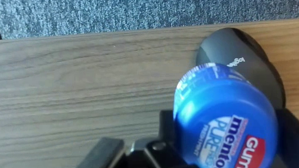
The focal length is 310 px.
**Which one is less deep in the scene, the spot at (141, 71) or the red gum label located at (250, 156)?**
The red gum label located at (250, 156)

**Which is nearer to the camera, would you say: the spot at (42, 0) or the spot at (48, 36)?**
The spot at (48, 36)

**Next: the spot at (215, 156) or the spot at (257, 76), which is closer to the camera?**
The spot at (215, 156)

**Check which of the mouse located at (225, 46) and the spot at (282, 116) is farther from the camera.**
The mouse located at (225, 46)

